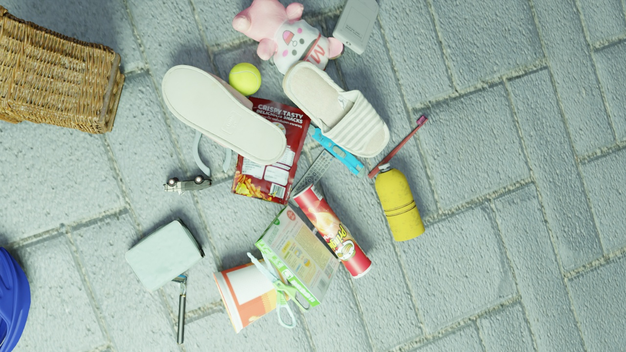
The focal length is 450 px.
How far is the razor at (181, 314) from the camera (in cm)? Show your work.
Opposite edges: (179, 275), (179, 344)
Actual span parallel to the image plane: about 14.1 cm
Span in the image = 344 - 275 = 69 px
Distance = focal length * actual span / span in the image = 450 * 14.1 / 69 = 92.0 cm
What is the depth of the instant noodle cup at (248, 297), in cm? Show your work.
Opposite edges: (215, 272), (239, 332)
Actual span parallel to the image plane: about 12.9 cm
Span in the image = sqrt((239 - 215)^2 + (332 - 272)^2) = 65 px
Distance = focal length * actual span / span in the image = 450 * 12.9 / 65 = 89.3 cm
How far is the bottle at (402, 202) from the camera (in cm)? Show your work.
Opposite edges: (384, 164), (411, 238)
Actual span parallel to the image plane: about 17.2 cm
Span in the image = sqrt((411 - 384)^2 + (238 - 164)^2) = 79 px
Distance = focal length * actual span / span in the image = 450 * 17.2 / 79 = 98.0 cm
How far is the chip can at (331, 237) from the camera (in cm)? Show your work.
Opposite edges: (302, 190), (365, 273)
Actual span parallel to the image plane: about 21.8 cm
Span in the image = sqrt((365 - 302)^2 + (273 - 190)^2) = 104 px
Distance = focal length * actual span / span in the image = 450 * 21.8 / 104 = 94.3 cm
